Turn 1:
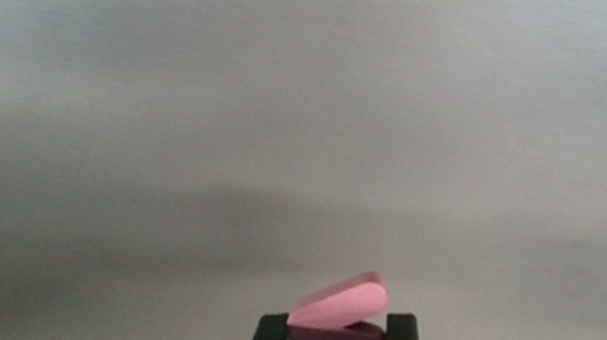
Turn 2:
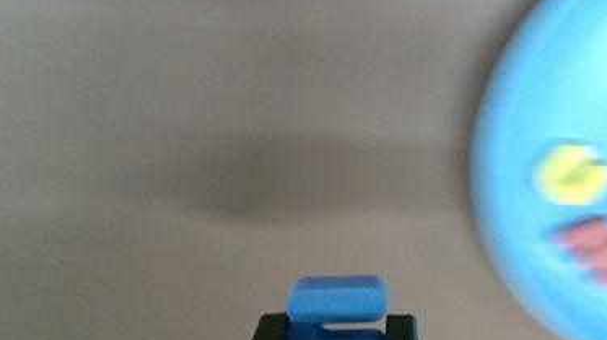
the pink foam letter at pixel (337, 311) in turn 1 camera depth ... 0.15 meters.
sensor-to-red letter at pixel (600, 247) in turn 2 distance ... 0.27 meters.
